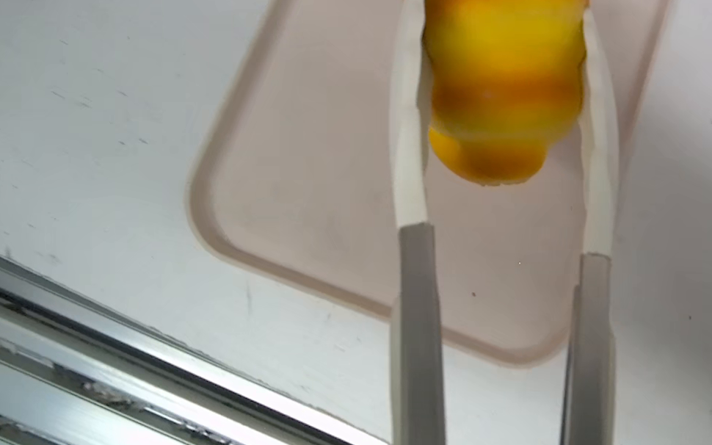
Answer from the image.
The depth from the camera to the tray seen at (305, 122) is 30.1 cm.
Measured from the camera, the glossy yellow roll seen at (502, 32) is 12.5 cm away.
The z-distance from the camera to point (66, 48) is 32.6 cm.
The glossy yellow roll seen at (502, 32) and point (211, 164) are 21.3 cm apart.
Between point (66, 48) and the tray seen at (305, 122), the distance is 13.3 cm.
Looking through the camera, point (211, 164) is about 30.6 cm away.
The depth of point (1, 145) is 32.3 cm.
